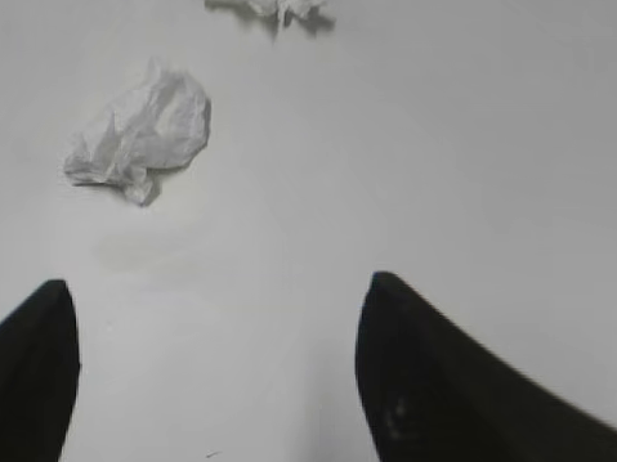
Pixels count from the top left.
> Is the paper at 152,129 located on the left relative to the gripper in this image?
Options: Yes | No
Yes
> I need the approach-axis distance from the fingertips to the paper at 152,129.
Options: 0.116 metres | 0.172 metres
0.172 metres
